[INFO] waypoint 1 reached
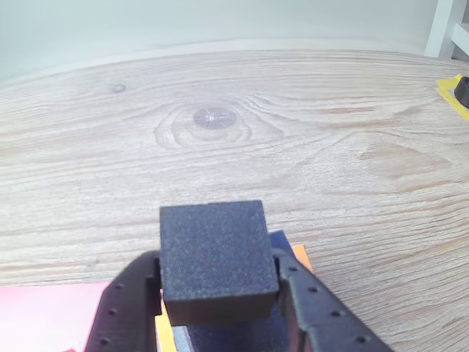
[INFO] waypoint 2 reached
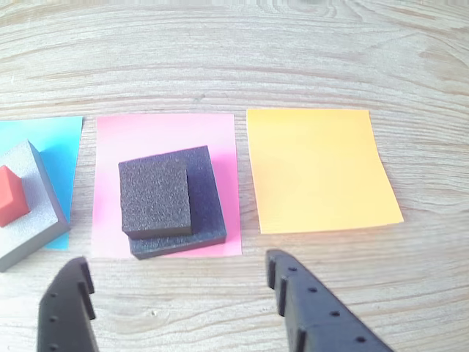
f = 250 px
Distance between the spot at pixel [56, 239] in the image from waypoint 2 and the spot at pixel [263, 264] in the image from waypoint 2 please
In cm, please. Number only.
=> 22.5
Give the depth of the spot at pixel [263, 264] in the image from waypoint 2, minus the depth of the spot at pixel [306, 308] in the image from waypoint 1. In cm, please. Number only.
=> 18.8
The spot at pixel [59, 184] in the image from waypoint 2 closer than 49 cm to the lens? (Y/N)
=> Y
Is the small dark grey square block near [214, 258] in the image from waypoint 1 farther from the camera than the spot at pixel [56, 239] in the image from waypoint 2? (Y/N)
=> N
